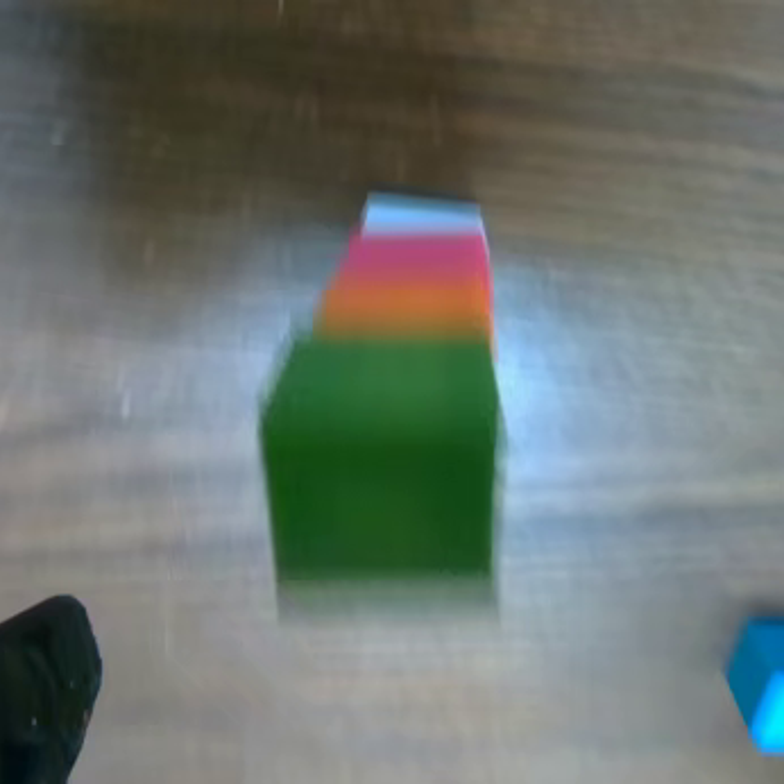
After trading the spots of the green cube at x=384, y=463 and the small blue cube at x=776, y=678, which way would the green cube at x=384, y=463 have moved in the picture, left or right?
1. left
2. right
2
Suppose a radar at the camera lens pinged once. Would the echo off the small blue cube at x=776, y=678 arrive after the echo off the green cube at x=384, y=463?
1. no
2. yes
2
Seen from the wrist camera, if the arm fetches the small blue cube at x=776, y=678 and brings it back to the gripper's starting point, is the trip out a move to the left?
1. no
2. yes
1
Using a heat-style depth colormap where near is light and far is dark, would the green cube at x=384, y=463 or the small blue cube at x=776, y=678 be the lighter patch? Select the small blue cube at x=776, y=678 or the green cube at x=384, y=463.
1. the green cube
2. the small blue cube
1
